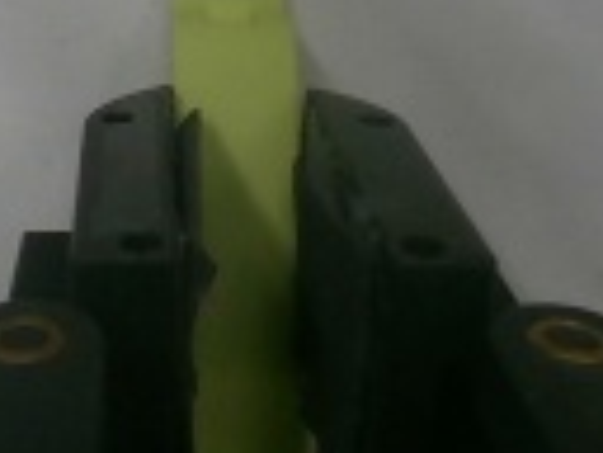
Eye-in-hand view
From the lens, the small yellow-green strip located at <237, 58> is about 4 inches away.
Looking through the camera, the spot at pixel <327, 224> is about 3 inches away.
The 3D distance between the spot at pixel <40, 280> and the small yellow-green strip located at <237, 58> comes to 1 inch.
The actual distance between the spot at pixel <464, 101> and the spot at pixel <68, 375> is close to 3 inches.
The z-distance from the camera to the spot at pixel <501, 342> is 3 inches.
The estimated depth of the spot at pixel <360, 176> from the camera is 3 inches.
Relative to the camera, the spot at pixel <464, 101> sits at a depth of 5 inches.
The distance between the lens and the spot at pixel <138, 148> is 3 inches.
